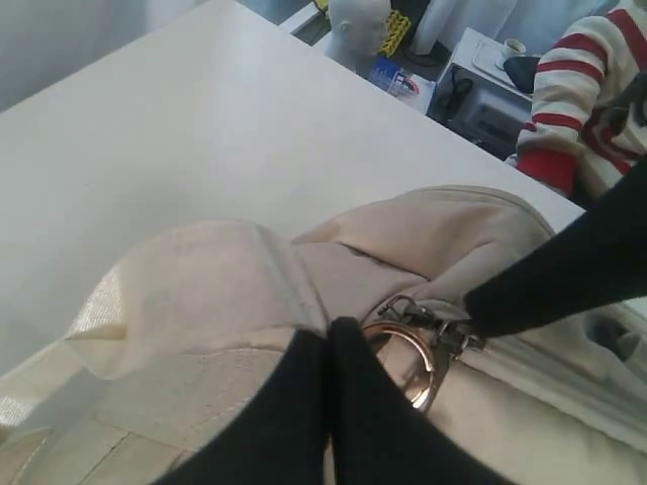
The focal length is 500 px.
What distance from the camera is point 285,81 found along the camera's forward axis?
56.8cm

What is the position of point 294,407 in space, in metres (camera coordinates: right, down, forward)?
(-0.004, 0.029, 0.077)

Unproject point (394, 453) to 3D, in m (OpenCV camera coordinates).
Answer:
(0.009, 0.030, 0.065)

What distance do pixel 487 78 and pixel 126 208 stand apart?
54.20 inches

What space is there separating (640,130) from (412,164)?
466 millimetres

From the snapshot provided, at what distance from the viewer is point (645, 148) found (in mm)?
757

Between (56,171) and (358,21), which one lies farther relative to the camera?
(358,21)

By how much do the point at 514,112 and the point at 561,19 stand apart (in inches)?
25.13

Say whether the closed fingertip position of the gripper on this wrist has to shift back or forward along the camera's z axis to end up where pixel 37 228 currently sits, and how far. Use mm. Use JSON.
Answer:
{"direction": "forward", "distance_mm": 242}

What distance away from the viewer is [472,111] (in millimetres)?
1568

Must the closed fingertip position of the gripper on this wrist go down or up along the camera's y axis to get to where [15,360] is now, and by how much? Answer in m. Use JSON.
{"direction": "down", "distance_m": 0.052}

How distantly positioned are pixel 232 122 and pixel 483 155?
0.942 feet

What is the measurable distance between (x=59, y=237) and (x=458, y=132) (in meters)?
1.46

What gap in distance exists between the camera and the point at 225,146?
47.2 cm

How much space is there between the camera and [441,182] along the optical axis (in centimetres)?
52.0

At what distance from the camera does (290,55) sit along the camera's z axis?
609 mm

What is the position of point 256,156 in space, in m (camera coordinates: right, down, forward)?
(-0.062, -0.061, 0.473)

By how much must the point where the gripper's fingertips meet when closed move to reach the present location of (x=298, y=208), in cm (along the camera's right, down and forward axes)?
(-2.2, -4.2, 32.2)

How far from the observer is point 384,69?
1.52m

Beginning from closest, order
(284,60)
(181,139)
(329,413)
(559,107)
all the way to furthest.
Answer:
(329,413), (181,139), (284,60), (559,107)

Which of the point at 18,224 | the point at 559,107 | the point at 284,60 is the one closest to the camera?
the point at 18,224

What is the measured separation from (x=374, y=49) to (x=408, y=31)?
2.156 ft

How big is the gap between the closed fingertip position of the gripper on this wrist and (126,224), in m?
0.31

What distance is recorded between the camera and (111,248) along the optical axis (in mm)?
367

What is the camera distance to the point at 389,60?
1.54m

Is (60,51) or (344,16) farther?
(344,16)

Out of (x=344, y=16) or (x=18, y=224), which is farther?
(x=344, y=16)
